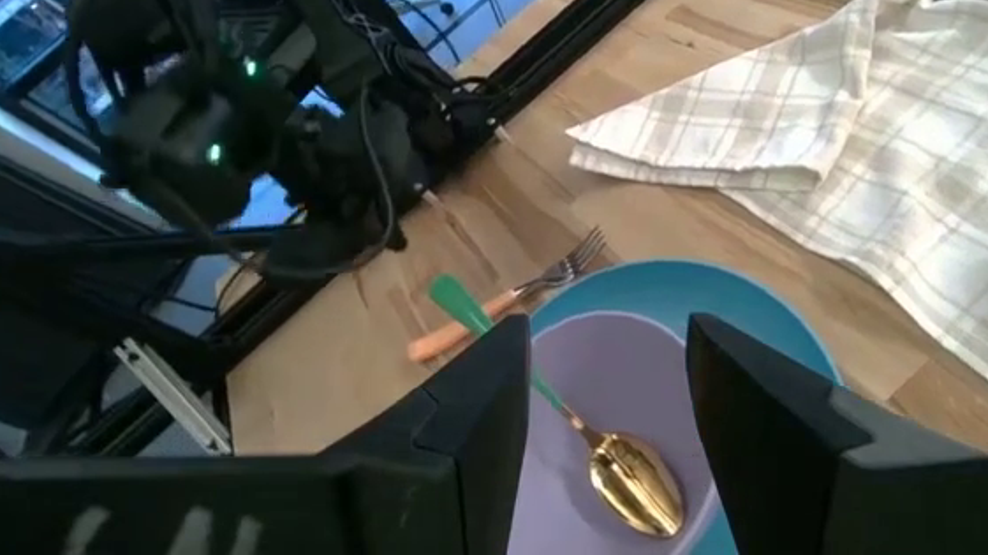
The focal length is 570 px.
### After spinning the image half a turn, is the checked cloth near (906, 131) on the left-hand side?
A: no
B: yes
B: yes

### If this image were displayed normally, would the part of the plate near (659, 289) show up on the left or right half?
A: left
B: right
B: right

